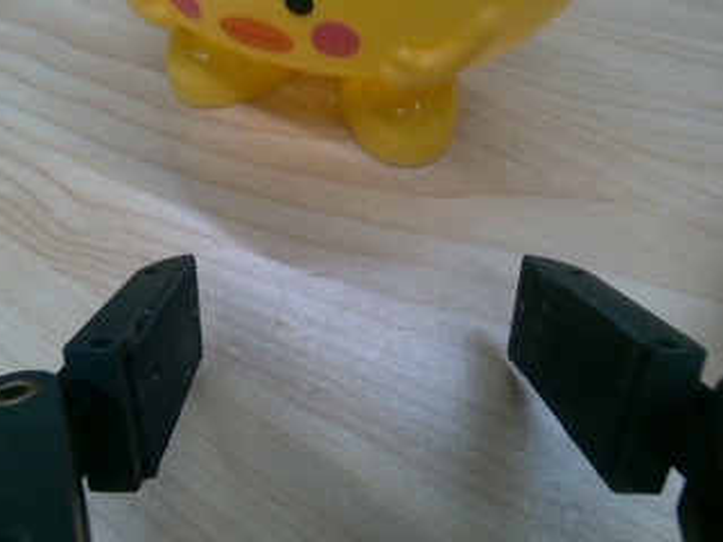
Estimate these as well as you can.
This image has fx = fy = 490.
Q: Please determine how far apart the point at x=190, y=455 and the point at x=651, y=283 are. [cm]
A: About 11.2 cm, straight-line.
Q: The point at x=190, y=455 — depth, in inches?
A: Roughly 3.8 in from the viewpoint.
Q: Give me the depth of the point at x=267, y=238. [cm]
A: Looks like 12.2 cm.
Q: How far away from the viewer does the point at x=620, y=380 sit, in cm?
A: 7.0 cm from the camera.
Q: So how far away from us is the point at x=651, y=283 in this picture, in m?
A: About 0.123 m from the camera.
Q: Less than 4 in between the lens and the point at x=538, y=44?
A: no
